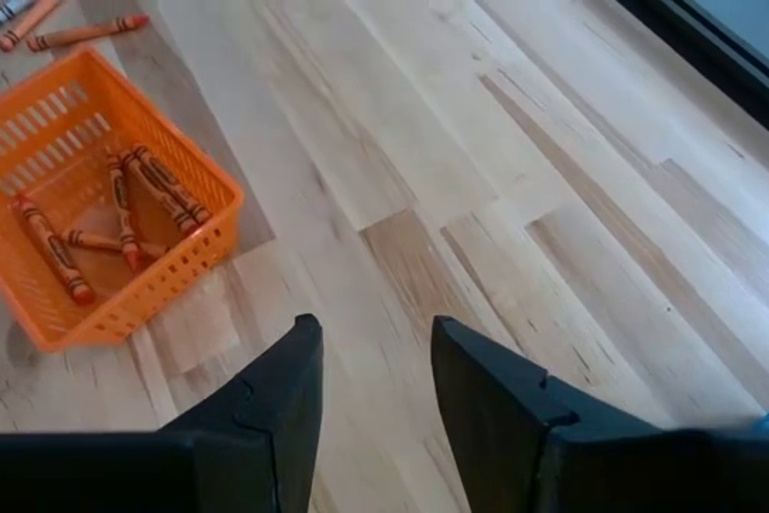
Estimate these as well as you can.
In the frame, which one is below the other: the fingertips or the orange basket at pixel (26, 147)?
The fingertips
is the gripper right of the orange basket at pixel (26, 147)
Yes
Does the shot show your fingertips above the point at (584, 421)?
Yes
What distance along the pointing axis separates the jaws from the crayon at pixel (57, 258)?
6.0 inches
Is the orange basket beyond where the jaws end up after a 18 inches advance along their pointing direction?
No
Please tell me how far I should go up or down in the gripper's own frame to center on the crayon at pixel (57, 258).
Down by 1.5 inches
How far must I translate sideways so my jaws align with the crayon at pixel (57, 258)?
Left by 6.9 inches
